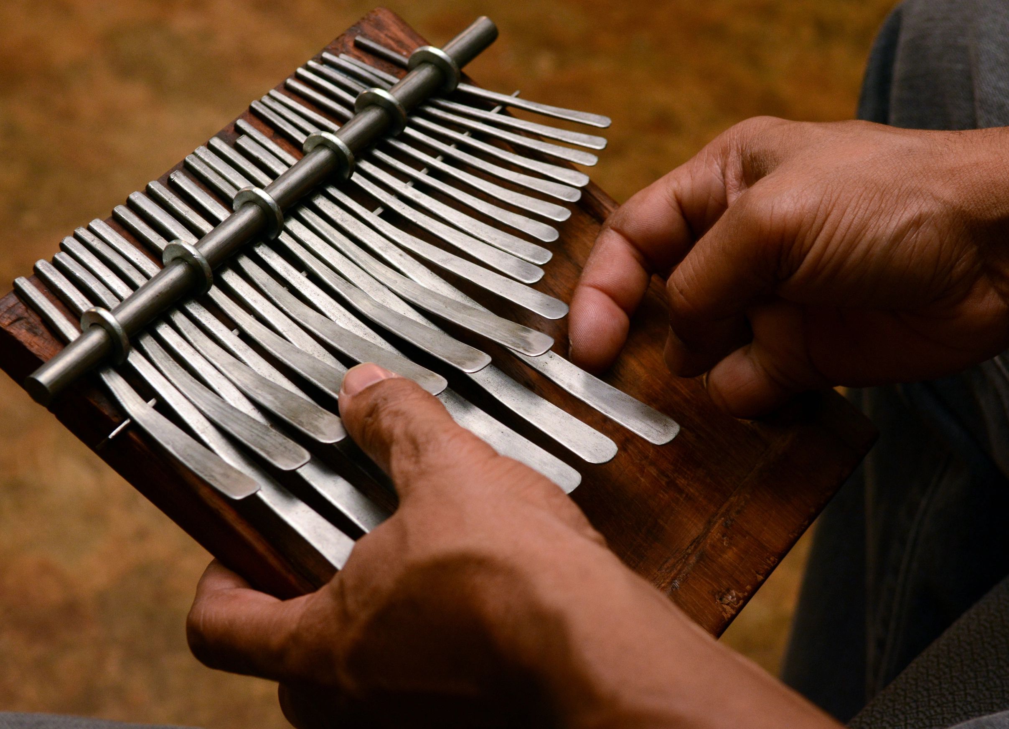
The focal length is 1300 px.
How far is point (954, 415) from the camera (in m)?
0.431
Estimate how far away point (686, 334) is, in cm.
36.5
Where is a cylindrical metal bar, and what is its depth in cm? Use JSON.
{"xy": [250, 219], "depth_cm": 36.7}
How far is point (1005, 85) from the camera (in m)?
0.421
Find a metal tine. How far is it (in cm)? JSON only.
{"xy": [552, 361], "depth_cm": 35.5}
